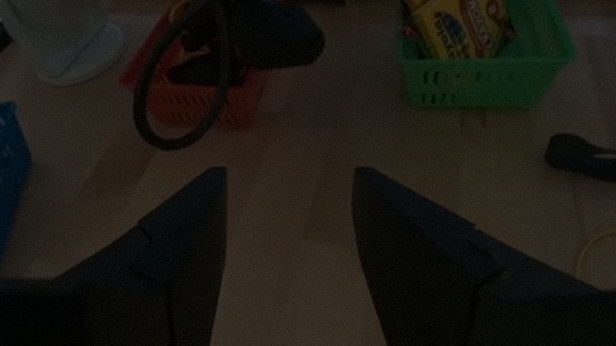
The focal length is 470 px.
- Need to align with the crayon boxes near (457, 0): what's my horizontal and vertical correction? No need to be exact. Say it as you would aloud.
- right by sixteen centimetres, up by one centimetre
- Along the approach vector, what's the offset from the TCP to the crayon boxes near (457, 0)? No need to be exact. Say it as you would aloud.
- twenty-eight centimetres
